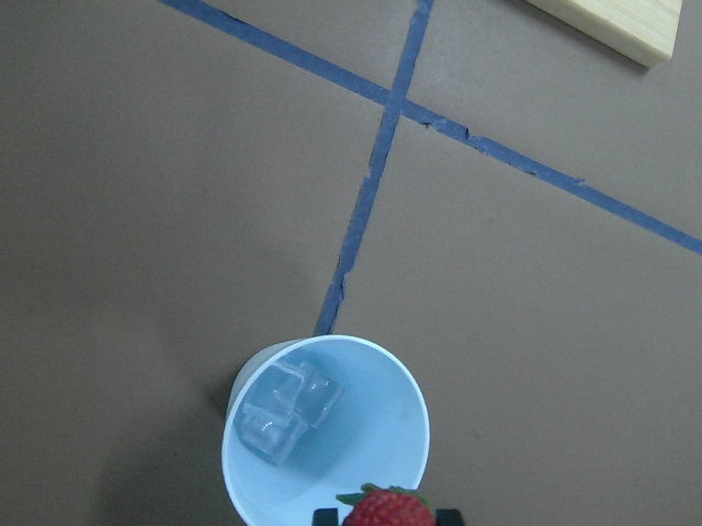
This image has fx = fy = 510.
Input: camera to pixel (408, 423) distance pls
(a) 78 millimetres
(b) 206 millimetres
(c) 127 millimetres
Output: (b)
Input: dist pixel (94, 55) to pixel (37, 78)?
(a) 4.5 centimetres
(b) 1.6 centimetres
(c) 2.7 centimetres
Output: (c)
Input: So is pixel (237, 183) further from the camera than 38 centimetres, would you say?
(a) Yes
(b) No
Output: (b)
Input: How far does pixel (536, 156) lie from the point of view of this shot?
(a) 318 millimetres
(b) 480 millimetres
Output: (a)
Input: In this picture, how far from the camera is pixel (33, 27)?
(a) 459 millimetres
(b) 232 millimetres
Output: (b)
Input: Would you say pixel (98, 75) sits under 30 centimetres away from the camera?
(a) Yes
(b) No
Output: (a)
